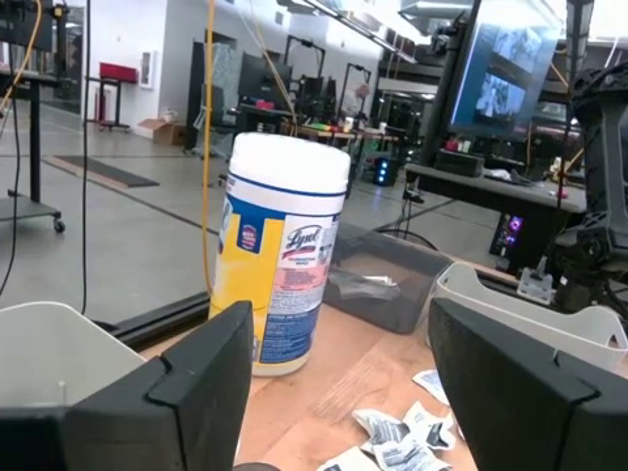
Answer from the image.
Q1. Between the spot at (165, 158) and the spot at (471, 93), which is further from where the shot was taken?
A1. spot at (165, 158)

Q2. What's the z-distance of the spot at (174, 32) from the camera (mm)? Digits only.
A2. 5284

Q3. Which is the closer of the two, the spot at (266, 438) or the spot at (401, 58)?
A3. spot at (266, 438)

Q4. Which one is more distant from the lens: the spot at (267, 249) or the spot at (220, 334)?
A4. spot at (267, 249)

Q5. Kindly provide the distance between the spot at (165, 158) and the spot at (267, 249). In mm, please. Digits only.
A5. 5306

